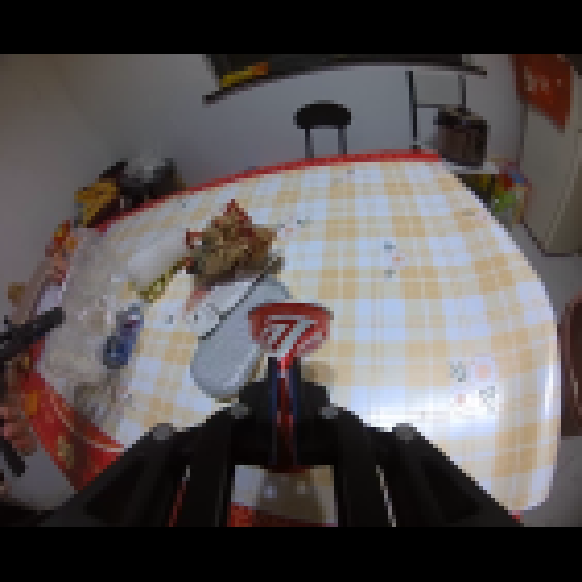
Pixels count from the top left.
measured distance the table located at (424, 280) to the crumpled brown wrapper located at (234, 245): 24.0 cm
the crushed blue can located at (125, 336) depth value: 35.6 cm
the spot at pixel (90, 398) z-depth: 30.8 cm
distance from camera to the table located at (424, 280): 27.8 cm
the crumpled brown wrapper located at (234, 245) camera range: 30.1 cm
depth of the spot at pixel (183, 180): 135.5 cm
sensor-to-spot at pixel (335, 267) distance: 32.7 cm
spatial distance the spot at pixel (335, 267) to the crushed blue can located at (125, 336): 36.2 cm
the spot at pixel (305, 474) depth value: 19.1 cm
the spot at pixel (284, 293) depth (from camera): 30.6 cm
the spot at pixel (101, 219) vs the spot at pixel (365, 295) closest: The spot at pixel (365, 295)
